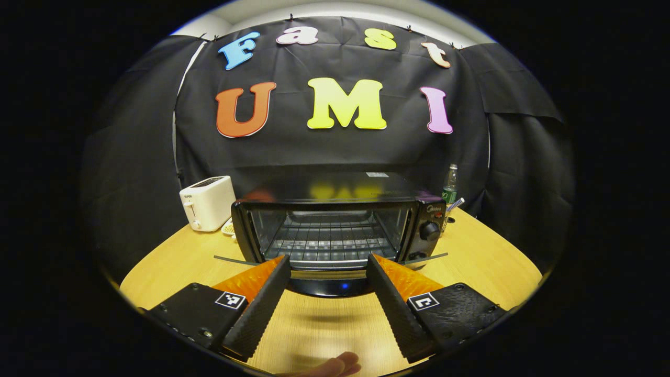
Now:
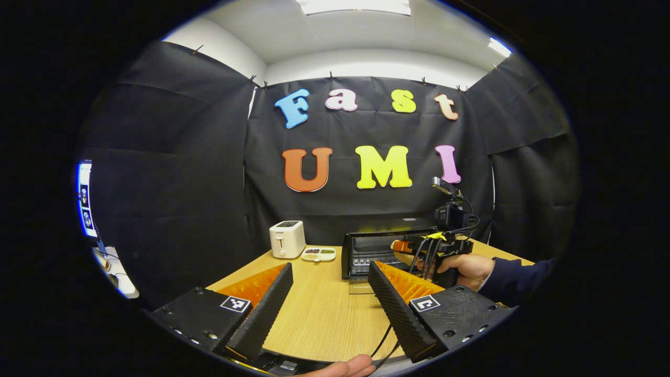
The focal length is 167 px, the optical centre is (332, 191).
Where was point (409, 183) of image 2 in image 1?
[382, 125]
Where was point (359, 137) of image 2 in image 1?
[316, 70]
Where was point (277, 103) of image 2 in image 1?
[221, 50]
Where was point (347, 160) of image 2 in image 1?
[296, 94]
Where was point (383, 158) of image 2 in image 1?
[346, 92]
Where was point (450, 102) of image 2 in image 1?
[441, 52]
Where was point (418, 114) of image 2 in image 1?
[399, 53]
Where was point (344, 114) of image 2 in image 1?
[299, 47]
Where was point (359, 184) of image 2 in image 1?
[310, 123]
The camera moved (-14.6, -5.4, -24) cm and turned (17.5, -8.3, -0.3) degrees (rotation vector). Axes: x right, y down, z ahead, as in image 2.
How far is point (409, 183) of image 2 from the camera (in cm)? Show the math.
Match in image 1: (382, 125)
Lens distortion: too large to triangulate
Estimated depth ≈ 89.8 cm
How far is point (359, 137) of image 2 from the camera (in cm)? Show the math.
Match in image 1: (316, 70)
Lens distortion: too large to triangulate
Estimated depth ≈ 94.8 cm
